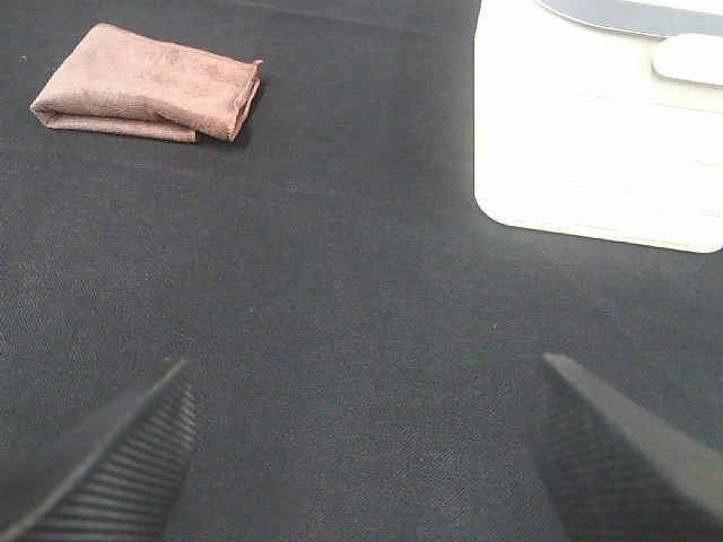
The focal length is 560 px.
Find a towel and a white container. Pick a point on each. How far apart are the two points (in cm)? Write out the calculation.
Towel: at (147, 85), depth ~ 43.4 cm
White container: at (598, 123), depth ~ 34.1 cm
Offset across the image ~ 30.9 cm
Depth offset = 43.4 - 34.1 = 9.3 cm
Total distance = sqrt(offset across the image**2 + depth offset**2) = sqrt(30.9**2 + 9.3**2) = 32.3 cm
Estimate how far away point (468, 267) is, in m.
0.402
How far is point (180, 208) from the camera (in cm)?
41.2
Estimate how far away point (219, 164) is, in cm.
44.0
